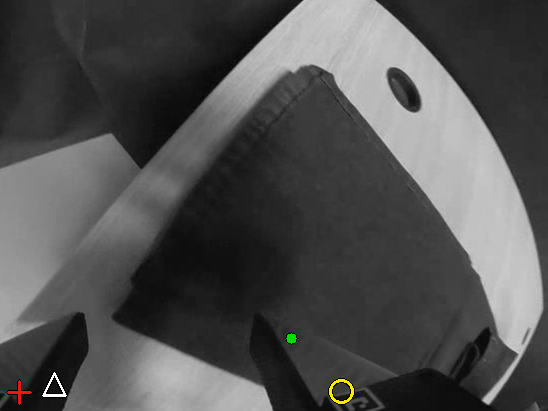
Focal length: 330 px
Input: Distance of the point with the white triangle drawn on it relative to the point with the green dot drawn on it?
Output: 97 millimeters.
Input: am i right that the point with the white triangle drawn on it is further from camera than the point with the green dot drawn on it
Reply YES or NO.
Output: NO.
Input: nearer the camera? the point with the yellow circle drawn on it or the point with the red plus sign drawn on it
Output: The point with the red plus sign drawn on it.
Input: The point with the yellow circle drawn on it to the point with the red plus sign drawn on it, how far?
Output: 99 millimeters.
